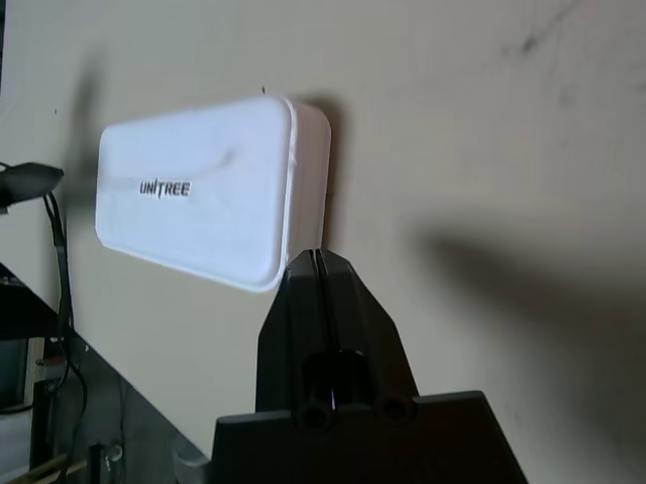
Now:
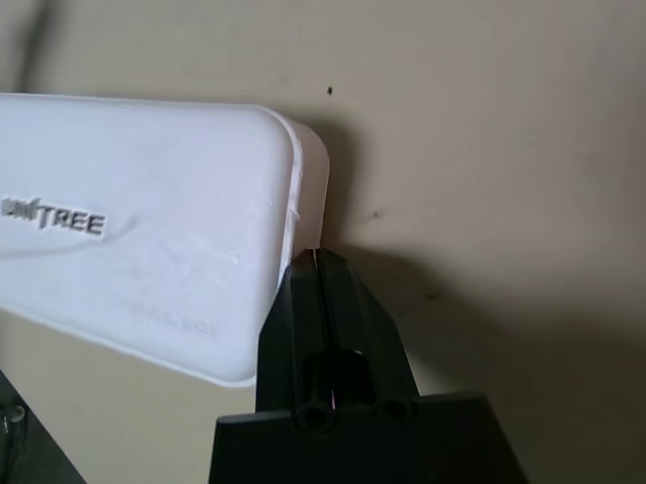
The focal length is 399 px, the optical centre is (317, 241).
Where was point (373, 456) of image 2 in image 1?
on the gripper
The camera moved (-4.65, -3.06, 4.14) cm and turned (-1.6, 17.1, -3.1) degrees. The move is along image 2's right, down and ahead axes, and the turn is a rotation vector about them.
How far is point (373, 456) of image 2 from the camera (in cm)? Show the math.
In image 1: it moves with the camera, so can't triangulate
Estimated depth ≈ 6.2 cm
